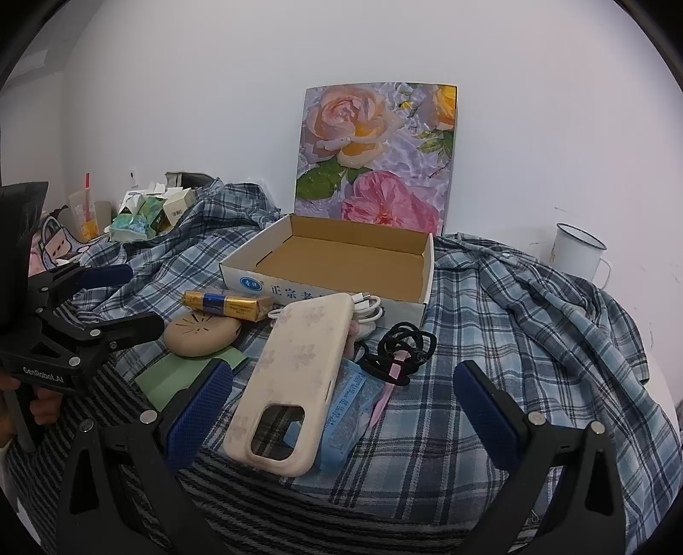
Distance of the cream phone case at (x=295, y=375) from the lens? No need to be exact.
16 cm.

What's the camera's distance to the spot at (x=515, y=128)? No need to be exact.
33 cm.

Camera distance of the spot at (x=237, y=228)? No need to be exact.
47 cm.

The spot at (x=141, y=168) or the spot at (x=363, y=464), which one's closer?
The spot at (x=363, y=464).

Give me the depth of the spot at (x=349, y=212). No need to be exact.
47 cm.

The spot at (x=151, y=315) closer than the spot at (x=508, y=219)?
Yes.

